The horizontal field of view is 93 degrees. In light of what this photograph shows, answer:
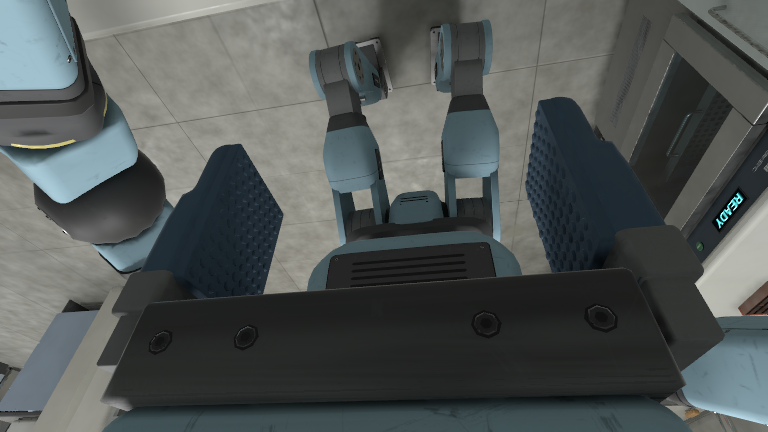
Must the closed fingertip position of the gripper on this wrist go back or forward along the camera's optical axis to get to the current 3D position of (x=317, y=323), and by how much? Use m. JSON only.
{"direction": "back", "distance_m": 0.063}

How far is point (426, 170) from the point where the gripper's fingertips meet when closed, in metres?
1.799

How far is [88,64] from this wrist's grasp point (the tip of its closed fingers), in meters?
0.235

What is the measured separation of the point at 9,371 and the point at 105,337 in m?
3.404

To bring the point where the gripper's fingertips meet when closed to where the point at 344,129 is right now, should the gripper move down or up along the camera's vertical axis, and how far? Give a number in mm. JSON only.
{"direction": "up", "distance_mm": 207}

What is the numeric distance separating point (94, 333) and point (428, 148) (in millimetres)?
2768

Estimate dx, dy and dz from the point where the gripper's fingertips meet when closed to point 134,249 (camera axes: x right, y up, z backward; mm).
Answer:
(-265, -53, -256)

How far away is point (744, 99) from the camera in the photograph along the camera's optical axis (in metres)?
0.797

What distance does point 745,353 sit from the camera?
31.6 centimetres

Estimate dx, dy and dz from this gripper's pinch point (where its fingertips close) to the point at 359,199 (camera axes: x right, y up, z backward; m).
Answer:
(-0.141, 0.076, -1.954)

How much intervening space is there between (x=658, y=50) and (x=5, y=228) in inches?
140.68

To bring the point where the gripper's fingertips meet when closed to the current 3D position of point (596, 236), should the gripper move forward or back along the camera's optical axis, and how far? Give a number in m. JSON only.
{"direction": "back", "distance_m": 0.053}

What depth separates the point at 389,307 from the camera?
2.61 inches

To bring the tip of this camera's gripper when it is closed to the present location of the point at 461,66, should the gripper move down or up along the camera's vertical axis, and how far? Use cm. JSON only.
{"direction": "up", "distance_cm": 35.2}

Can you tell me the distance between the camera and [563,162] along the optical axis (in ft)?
0.303

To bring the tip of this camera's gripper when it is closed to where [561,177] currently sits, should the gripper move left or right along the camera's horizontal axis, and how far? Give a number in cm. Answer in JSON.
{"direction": "right", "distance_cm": 4.3}

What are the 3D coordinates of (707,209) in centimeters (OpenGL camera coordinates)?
(86.8, 1.7, -98.4)

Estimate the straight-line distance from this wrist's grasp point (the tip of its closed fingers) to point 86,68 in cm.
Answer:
22.1

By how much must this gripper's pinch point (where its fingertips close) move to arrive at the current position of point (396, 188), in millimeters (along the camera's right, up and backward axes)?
(66, 133, -1879)

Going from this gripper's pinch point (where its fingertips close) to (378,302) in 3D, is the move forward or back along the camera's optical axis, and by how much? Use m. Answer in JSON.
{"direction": "back", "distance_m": 0.063}
